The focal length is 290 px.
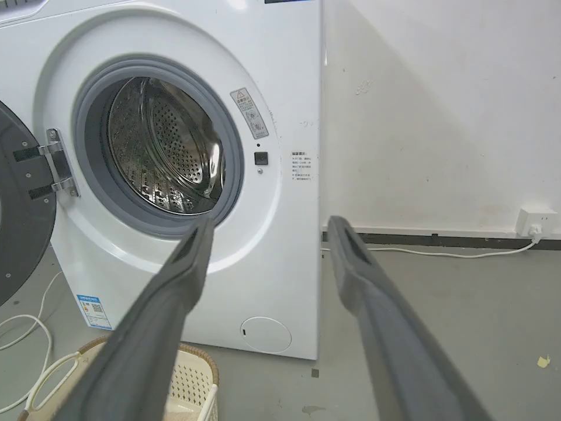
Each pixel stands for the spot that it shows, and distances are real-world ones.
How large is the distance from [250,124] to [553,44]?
87.6 centimetres

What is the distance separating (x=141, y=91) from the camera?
625 millimetres

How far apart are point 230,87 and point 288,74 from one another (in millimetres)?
95

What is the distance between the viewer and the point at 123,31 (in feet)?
1.390

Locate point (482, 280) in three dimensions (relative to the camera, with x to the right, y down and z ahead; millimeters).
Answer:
(604, 209, 882)

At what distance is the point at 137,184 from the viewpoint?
2.200 ft

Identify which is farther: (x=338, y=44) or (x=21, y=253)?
(x=338, y=44)

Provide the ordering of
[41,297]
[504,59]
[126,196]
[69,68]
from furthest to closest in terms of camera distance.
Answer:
[41,297]
[504,59]
[126,196]
[69,68]

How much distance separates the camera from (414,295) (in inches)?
33.12

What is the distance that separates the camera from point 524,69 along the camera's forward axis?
78.7cm

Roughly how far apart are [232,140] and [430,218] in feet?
2.668

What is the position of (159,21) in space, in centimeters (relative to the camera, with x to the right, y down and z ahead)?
(-18.0, -28.1, 40.5)

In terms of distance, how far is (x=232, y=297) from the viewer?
591mm

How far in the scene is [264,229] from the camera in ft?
1.679

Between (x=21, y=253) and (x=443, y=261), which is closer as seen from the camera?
(x=21, y=253)

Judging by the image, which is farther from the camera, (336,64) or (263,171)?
(336,64)

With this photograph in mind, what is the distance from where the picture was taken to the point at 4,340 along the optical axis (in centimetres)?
73.0

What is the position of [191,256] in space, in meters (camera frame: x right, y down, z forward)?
(-0.028, 0.015, 0.090)

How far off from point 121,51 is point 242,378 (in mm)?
683

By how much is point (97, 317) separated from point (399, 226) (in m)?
0.975

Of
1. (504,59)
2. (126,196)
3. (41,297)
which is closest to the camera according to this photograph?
(126,196)

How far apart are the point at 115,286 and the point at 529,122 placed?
3.936 feet

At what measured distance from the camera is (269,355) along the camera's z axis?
0.682 meters
